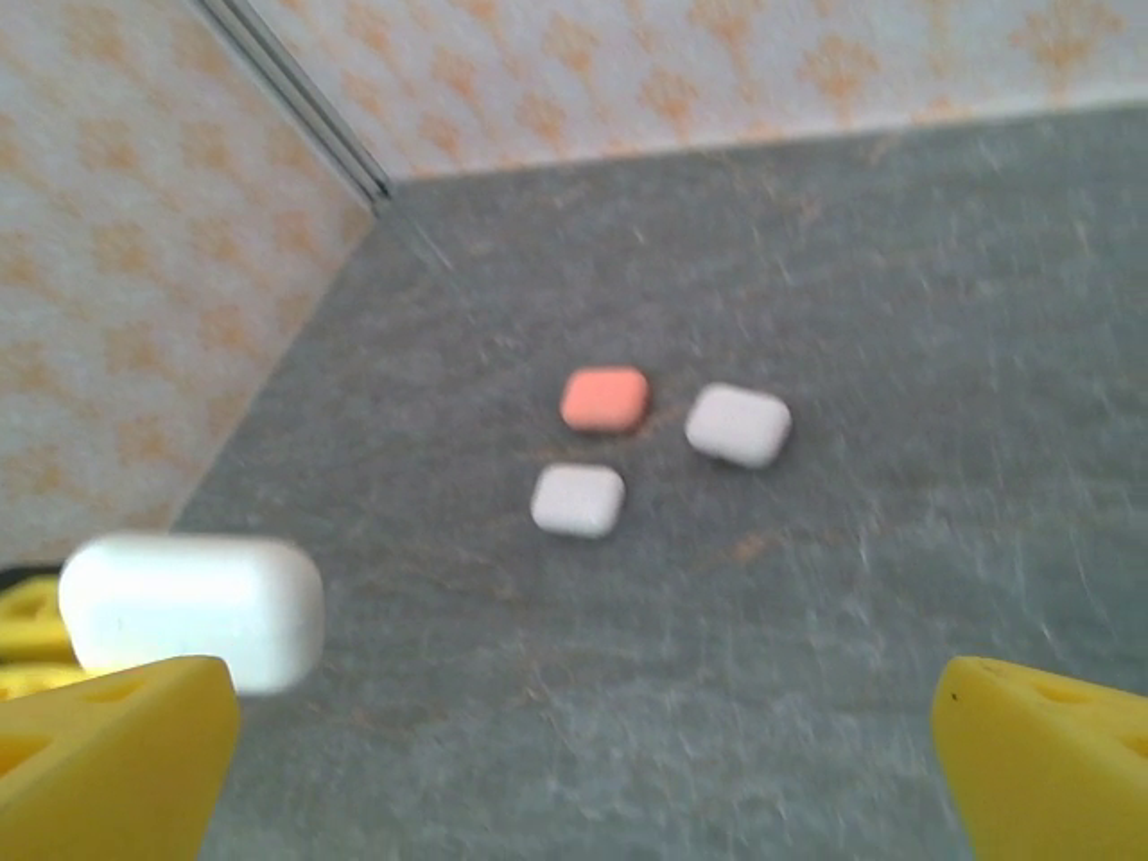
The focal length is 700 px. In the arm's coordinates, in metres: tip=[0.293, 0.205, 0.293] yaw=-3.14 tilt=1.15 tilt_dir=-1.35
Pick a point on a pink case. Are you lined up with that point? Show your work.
Pink case: at (605, 399)
Where the gripper would land if lowered straight down: below the picture
Offset right in the picture ≈ -0.108 m
Offset up in the picture ≈ 0.271 m
Picture right, in the arm's axes = (cos(yaw), sin(yaw)) = (cos(-3.14), sin(-3.14)) = (-1.000, -0.002)
Picture up, in the arm's axes = (-sin(yaw), cos(yaw)) = (0.002, -1.000)
Move = offset right × picture right + offset up × picture up = -0.108 × (-1.000, -0.002) + 0.271 × (0.002, -1.000) = (0.109, -0.271) m
Goal = tip + move = (0.293, 0.205) + (0.109, -0.271) = (0.402, -0.066) m
Distance to move = √(0.109² + (-0.271)²) = 0.292 m
Lined up (within 0.02 m)? 0.292 ≥ 0.02, so no
